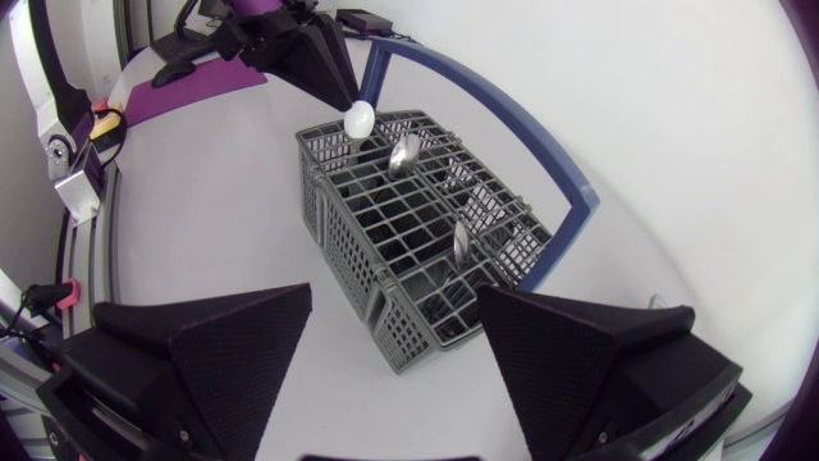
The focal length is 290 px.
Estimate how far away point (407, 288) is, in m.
0.17
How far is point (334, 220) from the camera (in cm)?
23.4
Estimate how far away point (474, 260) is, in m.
0.19
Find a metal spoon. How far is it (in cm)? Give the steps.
Pixel: (407, 147)
Opposite edges: (400, 175), (408, 135)
Span in the image = √((408 − 400)² + (175 − 135)²) = 41 px
True span ≈ 3.1 cm
Distance from the camera = focal length × true span ÷ span in the image = 290 × 3.1 ÷ 41 = 21.9 cm
